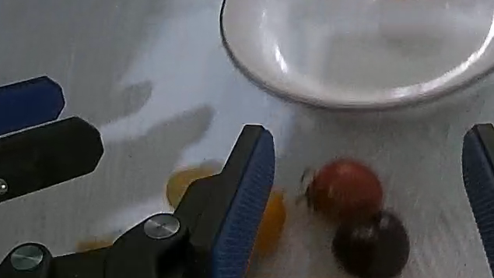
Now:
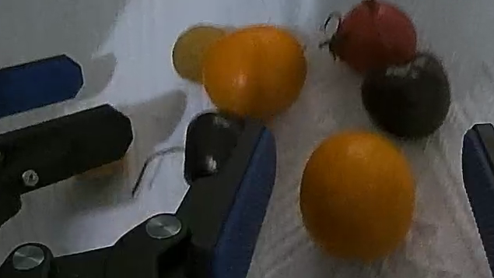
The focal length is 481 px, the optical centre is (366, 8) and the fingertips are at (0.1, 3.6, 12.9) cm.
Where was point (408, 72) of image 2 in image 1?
[372, 235]
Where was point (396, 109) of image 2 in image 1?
[362, 254]
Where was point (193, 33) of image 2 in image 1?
[179, 175]
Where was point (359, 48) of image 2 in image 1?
[331, 203]
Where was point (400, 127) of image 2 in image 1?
[365, 270]
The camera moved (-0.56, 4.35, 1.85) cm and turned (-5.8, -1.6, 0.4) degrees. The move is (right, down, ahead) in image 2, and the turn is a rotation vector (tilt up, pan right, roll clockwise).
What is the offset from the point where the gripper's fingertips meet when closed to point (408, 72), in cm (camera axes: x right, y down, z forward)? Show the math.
Match in image 1: (372, 235)
Lens distortion: too large to triangulate
Estimated depth ≈ 14.6 cm
Right of the camera = (x − centre x) × depth ÷ focal length = (408 − 366) × 14.6 ÷ 481 = 1.3 cm
Down from the camera = (y − centre y) × depth ÷ focal length = (72 − 8) × 14.6 ÷ 481 = 1.9 cm
Offset = (right, down, depth) − fingertips = (1.3, 1.9, 14.6) − (0.1, 3.6, 12.9) = (1.2, -1.7, 1.7) cm
Between the fingers? no
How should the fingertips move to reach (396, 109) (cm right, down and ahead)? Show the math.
Match in image 1: (362, 254)
Lens distortion: too large to triangulate
Estimated depth ≈ 14.3 cm
Right of the camera = (x − centre x) × depth ÷ focal length = (396 − 366) × 14.3 ÷ 481 = 0.9 cm
Down from the camera = (y − centre y) × depth ÷ focal length = (109 − 8) × 14.3 ÷ 481 = 3.0 cm
Offset = (right, down, depth) − fingertips = (0.9, 3.0, 14.3) − (0.1, 3.6, 12.9) = (0.8, -0.6, 1.4) cm
Between the fingers? maybe
